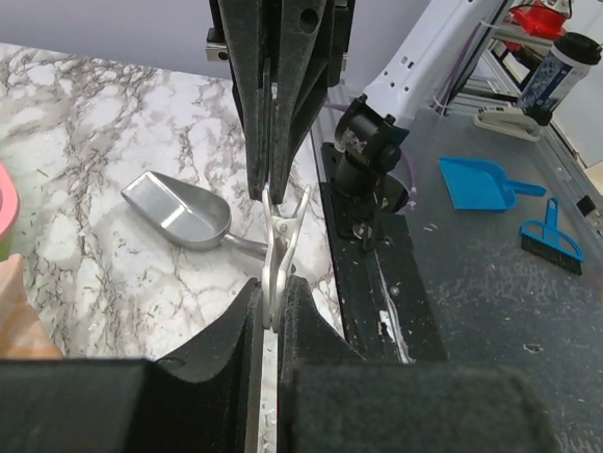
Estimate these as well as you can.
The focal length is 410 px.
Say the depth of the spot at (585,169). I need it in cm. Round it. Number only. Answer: 87
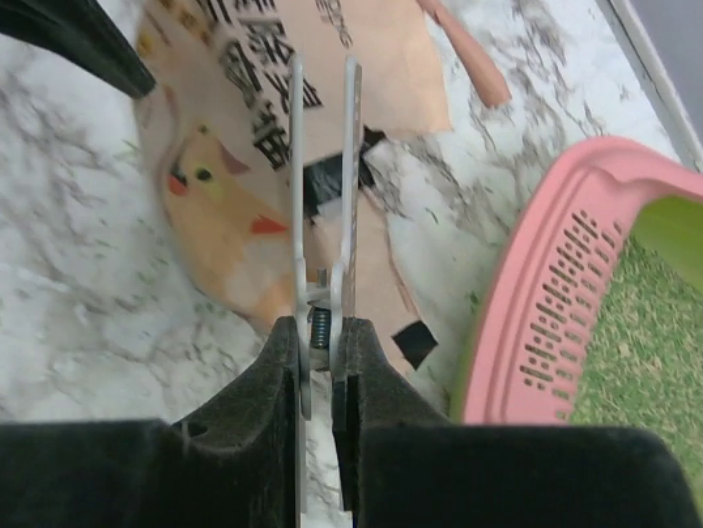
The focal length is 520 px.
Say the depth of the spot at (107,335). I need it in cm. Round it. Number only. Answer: 34
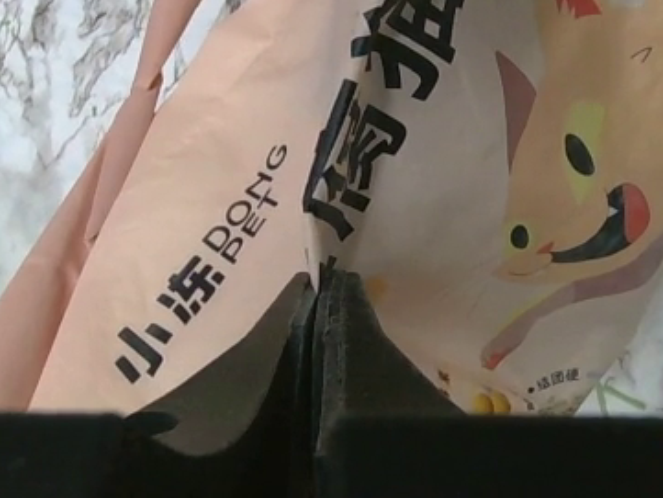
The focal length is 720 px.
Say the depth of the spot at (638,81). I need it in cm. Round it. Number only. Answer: 18
